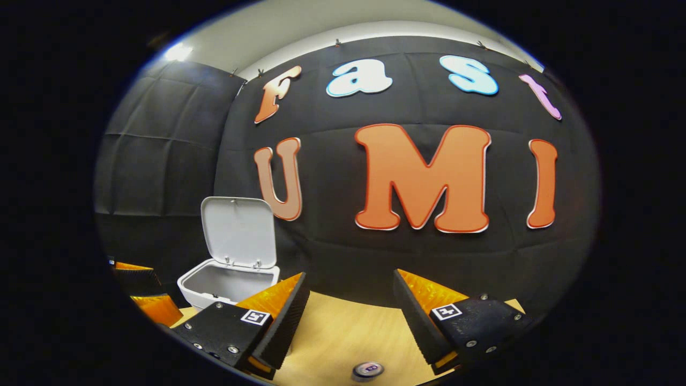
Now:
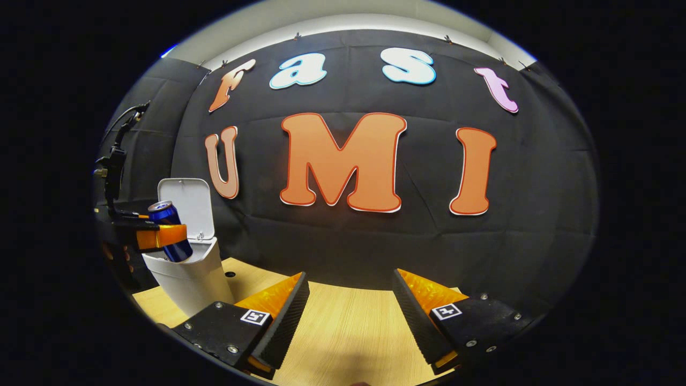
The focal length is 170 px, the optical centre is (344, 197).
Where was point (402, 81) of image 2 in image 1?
[472, 91]
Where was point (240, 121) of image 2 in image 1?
[298, 133]
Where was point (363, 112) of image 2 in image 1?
[445, 124]
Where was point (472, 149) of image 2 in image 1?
[543, 161]
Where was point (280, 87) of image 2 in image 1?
[341, 94]
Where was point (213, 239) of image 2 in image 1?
[274, 268]
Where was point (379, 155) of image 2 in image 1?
[467, 171]
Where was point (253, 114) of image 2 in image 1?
[313, 125]
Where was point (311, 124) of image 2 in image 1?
[392, 136]
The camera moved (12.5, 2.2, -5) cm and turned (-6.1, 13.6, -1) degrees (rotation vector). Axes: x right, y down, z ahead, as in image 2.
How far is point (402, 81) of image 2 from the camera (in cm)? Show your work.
Same point in image 1: (472, 91)
Lens distortion: too large to triangulate
Estimated depth ≈ 38.6 cm
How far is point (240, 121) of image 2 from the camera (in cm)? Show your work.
Same point in image 1: (298, 133)
Lens distortion: too large to triangulate
Estimated depth ≈ 50.5 cm
